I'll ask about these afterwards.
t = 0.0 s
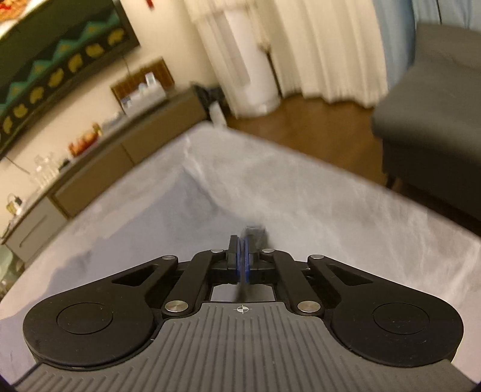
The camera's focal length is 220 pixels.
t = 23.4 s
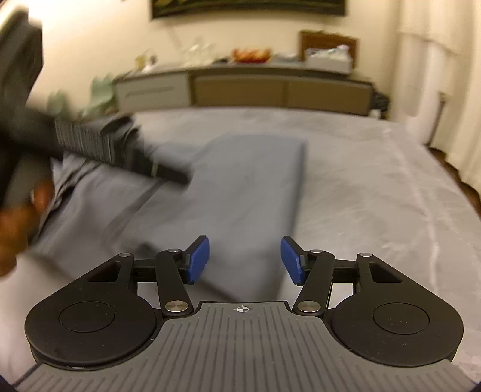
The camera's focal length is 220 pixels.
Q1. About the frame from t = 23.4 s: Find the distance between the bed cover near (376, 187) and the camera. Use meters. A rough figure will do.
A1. 0.28 m, roughly.

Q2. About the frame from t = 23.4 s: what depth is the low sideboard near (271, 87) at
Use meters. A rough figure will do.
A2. Roughly 1.24 m.

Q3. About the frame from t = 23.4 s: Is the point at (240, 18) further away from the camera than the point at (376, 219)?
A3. yes

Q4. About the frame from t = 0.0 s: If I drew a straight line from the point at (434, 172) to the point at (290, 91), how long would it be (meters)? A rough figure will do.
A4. I'd say 1.45 m.

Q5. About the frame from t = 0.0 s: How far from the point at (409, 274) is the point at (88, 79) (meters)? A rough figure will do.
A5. Looks like 1.76 m.

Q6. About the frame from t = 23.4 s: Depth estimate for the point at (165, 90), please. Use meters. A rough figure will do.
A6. It's about 1.33 m away.

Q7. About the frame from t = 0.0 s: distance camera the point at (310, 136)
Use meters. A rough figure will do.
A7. Estimated at 1.19 m.

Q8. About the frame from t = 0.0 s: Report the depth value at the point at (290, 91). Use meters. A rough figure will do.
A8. The camera is 1.66 m from the point at (290, 91).

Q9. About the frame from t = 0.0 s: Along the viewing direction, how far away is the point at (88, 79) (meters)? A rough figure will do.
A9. Maybe 1.11 m.

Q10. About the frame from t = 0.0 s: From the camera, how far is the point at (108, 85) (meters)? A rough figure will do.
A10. Maybe 1.26 m.

